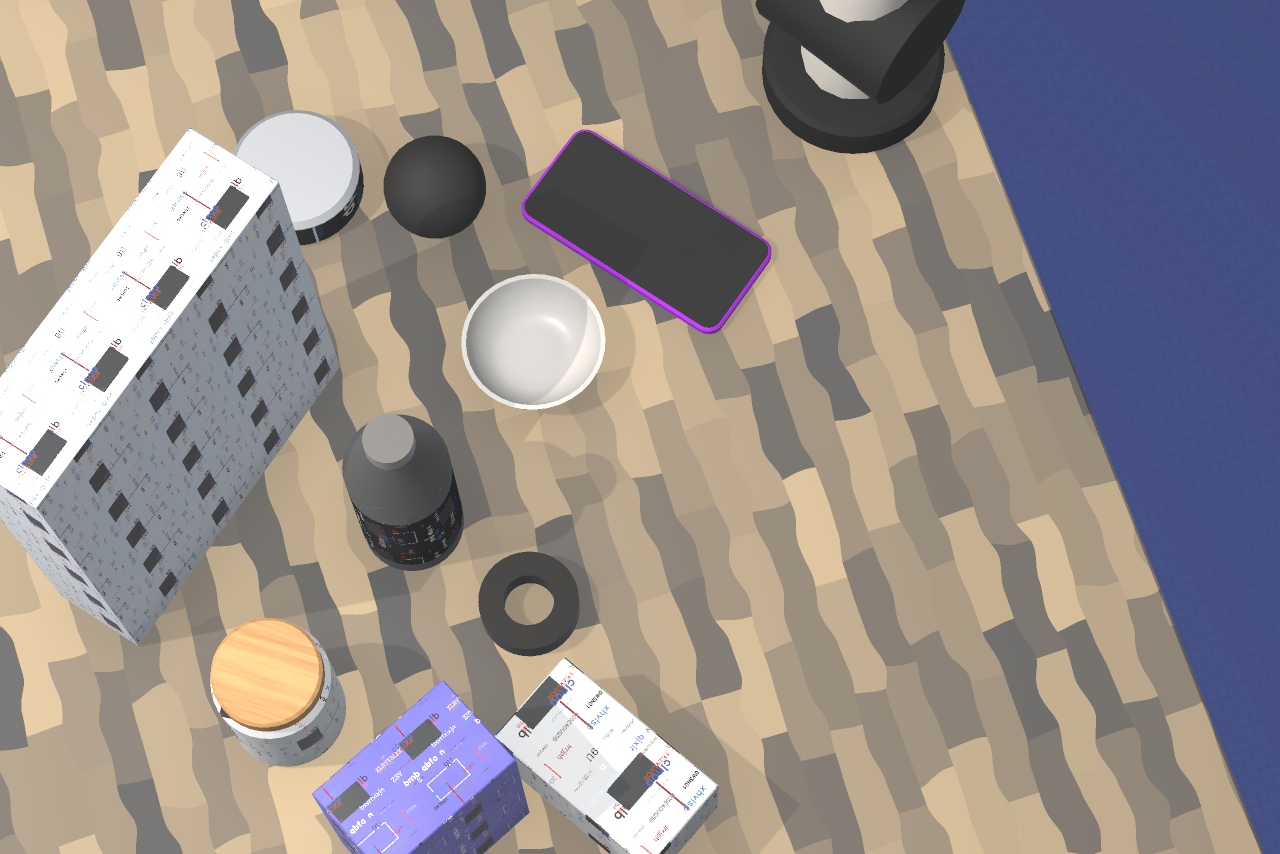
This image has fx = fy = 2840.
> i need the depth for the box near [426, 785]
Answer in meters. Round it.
Its depth is about 1.6 metres.
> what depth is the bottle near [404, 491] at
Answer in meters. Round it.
Close to 1.7 metres.
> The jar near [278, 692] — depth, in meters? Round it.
About 1.7 metres from the camera.
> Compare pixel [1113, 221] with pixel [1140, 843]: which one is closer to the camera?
Pixel [1140, 843], it seems.
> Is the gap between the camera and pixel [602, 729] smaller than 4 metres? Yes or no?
Yes
